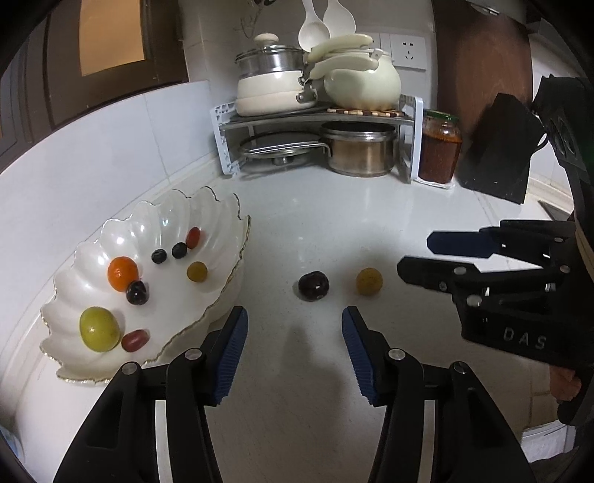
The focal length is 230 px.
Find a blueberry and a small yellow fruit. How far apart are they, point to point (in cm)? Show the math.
Blueberry: at (137, 295), depth: about 20.7 cm
Small yellow fruit: at (370, 281), depth: about 20.3 cm
Offset in the image plane: about 24.6 cm
Depth offset = 20.7 - 20.3 = 0.4 cm
Straight-line distance = sqrt(offset in the image plane^2 + depth offset^2) = sqrt(24.6^2 + 0.4^2) = 24.6 cm
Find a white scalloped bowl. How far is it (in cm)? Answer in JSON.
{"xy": [180, 309], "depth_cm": 21.2}
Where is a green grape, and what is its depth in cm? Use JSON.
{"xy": [104, 327], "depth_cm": 15.7}
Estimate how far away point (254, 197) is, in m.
0.401
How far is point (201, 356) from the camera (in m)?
0.073
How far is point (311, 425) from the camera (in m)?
0.128
